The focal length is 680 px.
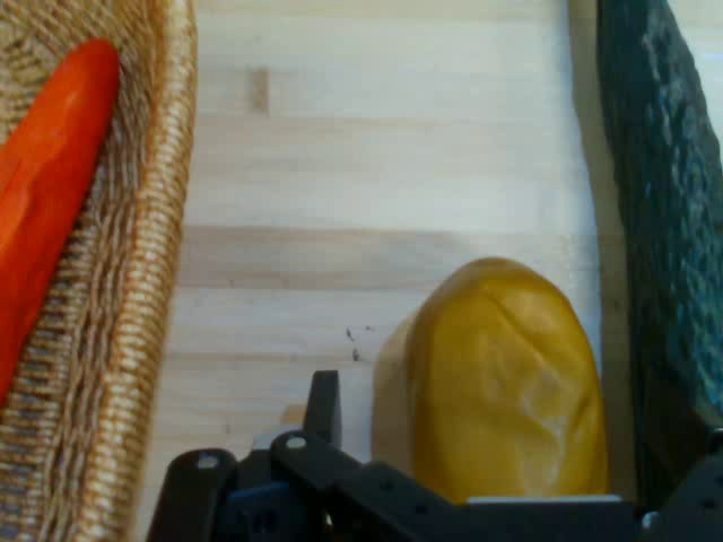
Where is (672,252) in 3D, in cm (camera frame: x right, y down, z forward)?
(9.9, -0.6, 22.0)

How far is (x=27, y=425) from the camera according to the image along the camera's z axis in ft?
0.718

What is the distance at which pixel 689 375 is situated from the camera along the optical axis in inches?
7.96

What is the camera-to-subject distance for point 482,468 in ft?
0.597

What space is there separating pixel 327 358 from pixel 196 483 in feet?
0.437

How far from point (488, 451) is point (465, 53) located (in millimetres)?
179

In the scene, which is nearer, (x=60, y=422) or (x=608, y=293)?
(x=60, y=422)

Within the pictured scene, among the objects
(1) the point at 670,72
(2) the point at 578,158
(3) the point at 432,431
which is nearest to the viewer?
(3) the point at 432,431

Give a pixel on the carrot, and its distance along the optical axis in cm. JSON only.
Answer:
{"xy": [44, 192], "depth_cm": 21.1}

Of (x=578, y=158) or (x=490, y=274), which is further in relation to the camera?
(x=578, y=158)

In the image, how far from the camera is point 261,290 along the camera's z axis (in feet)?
0.839

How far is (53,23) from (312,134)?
11.0 cm

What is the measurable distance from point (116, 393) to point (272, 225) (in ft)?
0.339

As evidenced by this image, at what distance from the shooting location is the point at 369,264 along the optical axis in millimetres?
260

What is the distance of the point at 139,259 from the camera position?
189 mm

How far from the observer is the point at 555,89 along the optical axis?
287 millimetres

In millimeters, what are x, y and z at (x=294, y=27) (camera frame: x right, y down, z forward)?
(-29, -105, 296)

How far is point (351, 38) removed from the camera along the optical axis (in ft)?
0.967
